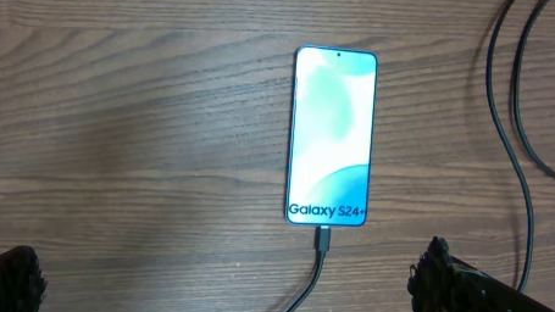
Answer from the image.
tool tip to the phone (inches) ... 10.7
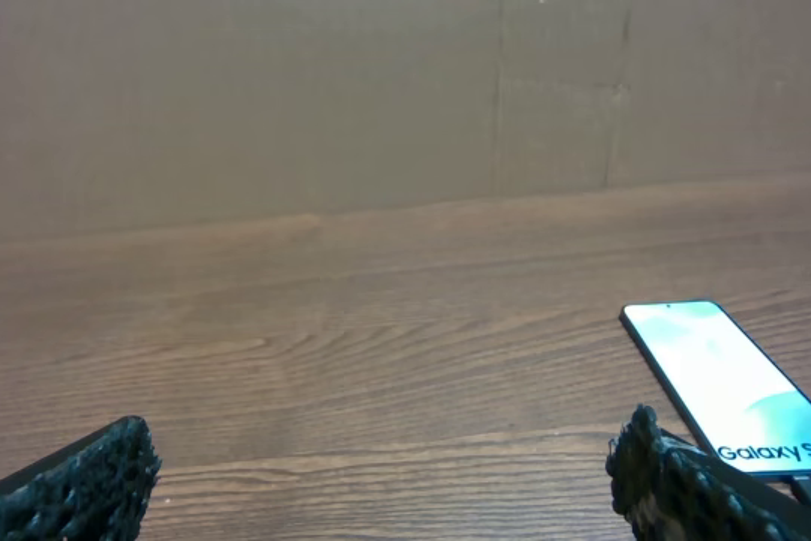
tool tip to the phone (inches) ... 11.5
